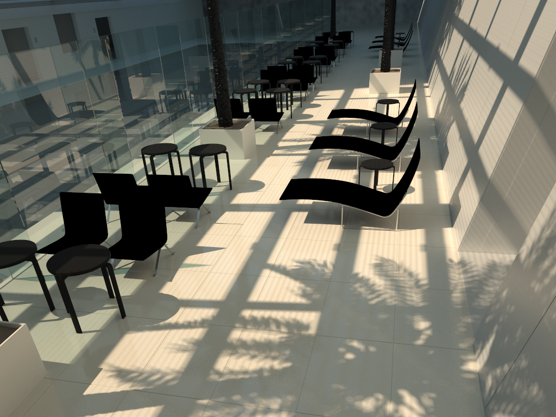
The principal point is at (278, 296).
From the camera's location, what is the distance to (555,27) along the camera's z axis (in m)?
5.02

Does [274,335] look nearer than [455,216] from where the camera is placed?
Yes

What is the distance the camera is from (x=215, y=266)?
6551 mm

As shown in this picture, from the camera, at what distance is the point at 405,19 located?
4076 cm

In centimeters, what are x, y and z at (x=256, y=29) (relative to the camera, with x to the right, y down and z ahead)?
(-75, -917, 1623)

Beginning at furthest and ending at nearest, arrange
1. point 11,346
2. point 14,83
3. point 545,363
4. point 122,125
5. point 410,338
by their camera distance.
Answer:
point 122,125 > point 14,83 > point 410,338 > point 11,346 > point 545,363

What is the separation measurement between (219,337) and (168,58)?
744 cm

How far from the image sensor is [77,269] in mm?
5063

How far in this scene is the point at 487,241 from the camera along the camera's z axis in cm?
638

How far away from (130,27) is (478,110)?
29.0 m

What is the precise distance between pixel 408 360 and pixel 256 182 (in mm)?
5661

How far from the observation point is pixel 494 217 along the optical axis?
618 cm

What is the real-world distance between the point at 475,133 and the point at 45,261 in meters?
6.79

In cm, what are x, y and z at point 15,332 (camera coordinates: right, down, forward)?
(-242, 33, 437)

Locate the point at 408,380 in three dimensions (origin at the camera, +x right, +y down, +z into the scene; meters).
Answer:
(1.24, 0.80, 4.49)

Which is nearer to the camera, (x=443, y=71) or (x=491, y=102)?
(x=491, y=102)

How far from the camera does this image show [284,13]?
19024 mm

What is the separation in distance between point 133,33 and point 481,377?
8643 millimetres

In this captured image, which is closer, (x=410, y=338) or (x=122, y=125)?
(x=410, y=338)

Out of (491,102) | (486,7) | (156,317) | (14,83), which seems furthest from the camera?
(486,7)

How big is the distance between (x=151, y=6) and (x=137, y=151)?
28800 mm

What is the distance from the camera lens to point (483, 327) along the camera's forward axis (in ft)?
15.5

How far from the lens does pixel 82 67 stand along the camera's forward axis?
7583mm
